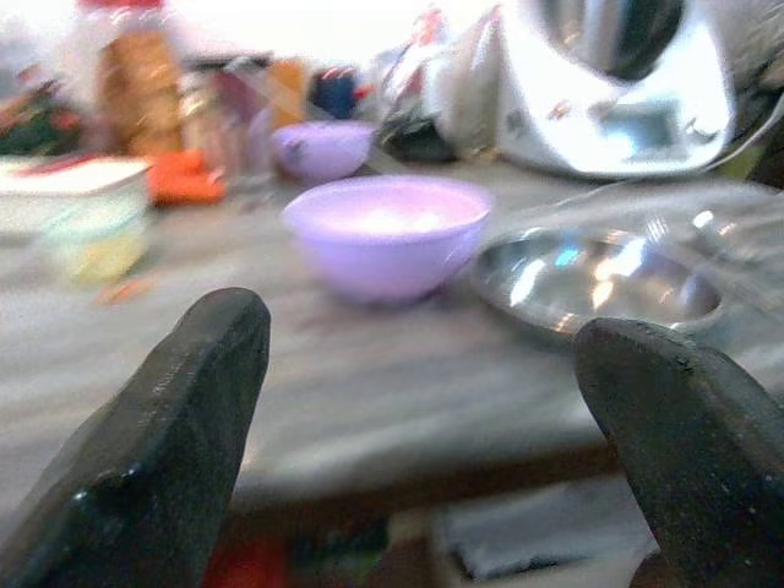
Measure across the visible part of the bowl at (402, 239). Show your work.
Real size ≈ 12.2 cm
Opposite edges: (298, 239), (479, 239)
Size in pixels = 479 − 298 = 181 px
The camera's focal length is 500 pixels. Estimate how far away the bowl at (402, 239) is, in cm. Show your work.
Depth = focal length × real size ÷ size in pixels = 500 × 12.2 ÷ 181 = 33.7 cm
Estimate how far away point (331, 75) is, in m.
0.762
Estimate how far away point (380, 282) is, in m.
0.327
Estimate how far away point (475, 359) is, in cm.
29.5
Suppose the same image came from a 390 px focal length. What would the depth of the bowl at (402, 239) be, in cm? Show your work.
Depth = focal length × real size ÷ size in pixels = 390 × 12.2 ÷ 181 = 26.3 cm
